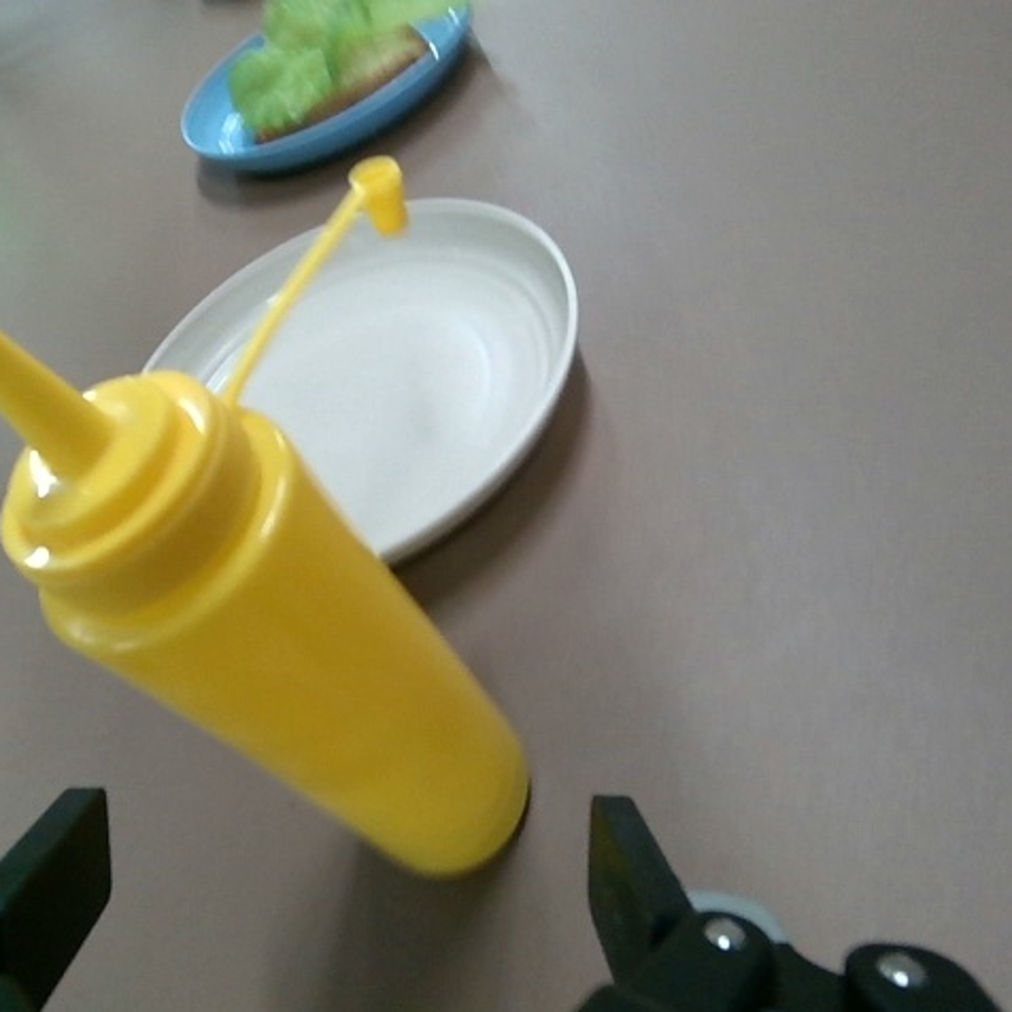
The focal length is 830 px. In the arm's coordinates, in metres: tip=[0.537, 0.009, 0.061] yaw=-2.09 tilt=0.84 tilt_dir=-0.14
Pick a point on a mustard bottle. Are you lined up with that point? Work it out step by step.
Mustard bottle: at (186, 553)
Spot straight below the gripper: (357, 813)
Gap right in the image ≈ 0.009 m (measured in the arm's xy plane; from this camera angle, the point appears left of the landing spot)
Gap up in the image ≈ 0.012 m
Image right, in the arm's axes = (cos(yaw), sin(yaw)) = (cos(-2.09), sin(-2.09)) = (-0.496, -0.868)
Image up, in the arm's axes = (-sin(yaw), cos(yaw)) = (0.868, -0.496)
Move = gap right × image right + gap up × image up = 0.009 × (-0.496, -0.868) + 0.012 × (0.868, -0.496) = (0.006, -0.014) m
New position = tip + move = (0.537, 0.009) + (0.006, -0.014) = (0.543, -0.005) m
Length of the move = √(0.006² + (-0.014)²) = 0.015 m
Lined up (within 0.02 m)? 0.015 < 0.02, so yes
